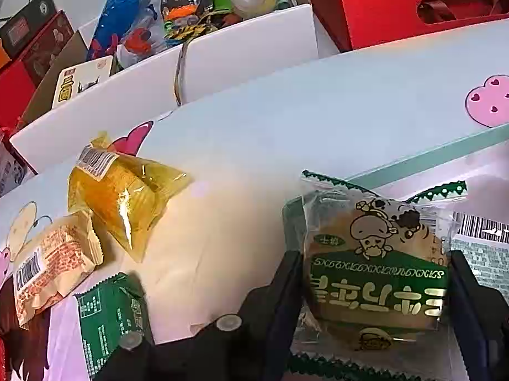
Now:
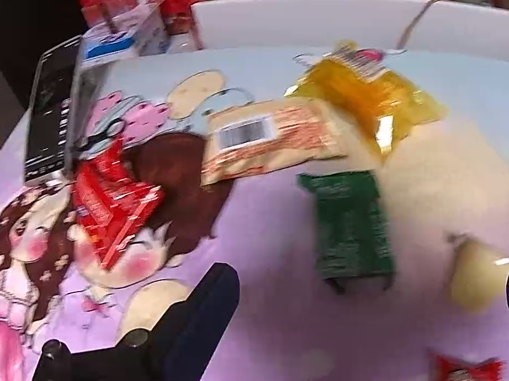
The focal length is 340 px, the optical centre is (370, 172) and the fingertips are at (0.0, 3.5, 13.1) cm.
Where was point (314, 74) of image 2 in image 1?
[73, 184]
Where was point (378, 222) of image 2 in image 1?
[126, 329]
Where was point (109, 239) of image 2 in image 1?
out of view
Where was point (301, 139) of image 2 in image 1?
[66, 260]
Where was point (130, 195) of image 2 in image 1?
out of view
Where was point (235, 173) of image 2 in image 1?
[42, 305]
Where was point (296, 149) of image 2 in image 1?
[69, 271]
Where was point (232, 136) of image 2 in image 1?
[23, 276]
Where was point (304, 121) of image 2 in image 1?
[61, 243]
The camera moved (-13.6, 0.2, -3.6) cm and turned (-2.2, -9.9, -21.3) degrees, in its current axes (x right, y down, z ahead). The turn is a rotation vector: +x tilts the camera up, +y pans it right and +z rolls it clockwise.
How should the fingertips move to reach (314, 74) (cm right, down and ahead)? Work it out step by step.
Match in image 1: (73, 184)
Lens distortion: too large to triangulate
Depth ≈ 25.2 cm
Right of the camera ≈ -4.3 cm
Down from the camera ≈ -7.6 cm
From the fingertips = (right, down, depth) - fingertips = (-4.3, -7.6, 25.2) - (0.0, 3.5, 13.1) = (-4.3, -11.1, 12.1) cm
Between the fingers? no
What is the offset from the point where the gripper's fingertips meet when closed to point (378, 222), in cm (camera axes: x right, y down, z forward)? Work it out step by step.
Match in image 1: (126, 329)
Lens distortion: too large to triangulate
Depth ≈ 19.5 cm
Right of the camera = (x - centre x) · depth / focal length = (378 - 370) · 19.5 / 340 = 0.5 cm
Down from the camera = (y - centre y) · depth / focal length = (222 - 172) · 19.5 / 340 = 2.9 cm
From the fingertips = (right, down, depth) - fingertips = (0.5, 2.9, 19.5) - (0.0, 3.5, 13.1) = (0.5, -0.6, 6.4) cm
Between the fingers? no
